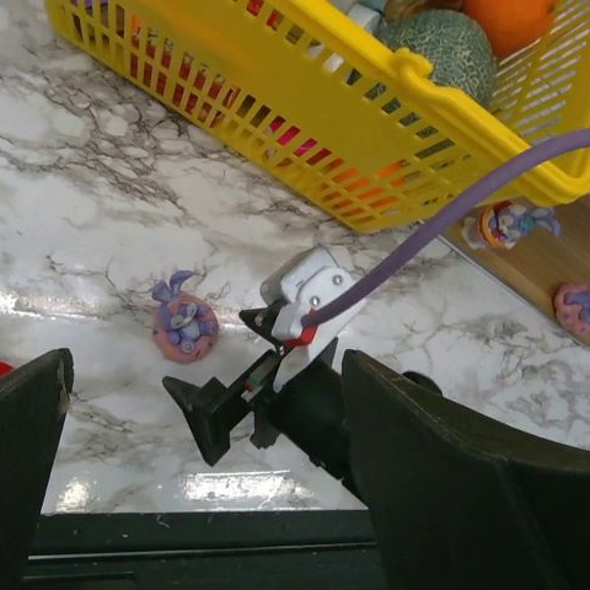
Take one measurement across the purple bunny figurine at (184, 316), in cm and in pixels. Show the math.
Physical span ~ 5.7 cm
Endpoints: (152, 333), (208, 305)
Span in pixels = sqrt((208 - 152)**2 + (333 - 305)**2) = 63 px
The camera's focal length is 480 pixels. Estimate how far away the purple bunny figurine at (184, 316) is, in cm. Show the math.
Depth = focal length * physical span / span in pixels = 480 * 5.7 / 63 = 43.4 cm
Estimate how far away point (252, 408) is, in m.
0.297
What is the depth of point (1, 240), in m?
0.424
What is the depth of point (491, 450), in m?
0.073
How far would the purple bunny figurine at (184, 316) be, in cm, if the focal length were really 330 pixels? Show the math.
Depth = focal length * physical span / span in pixels = 330 * 5.7 / 63 = 29.9 cm
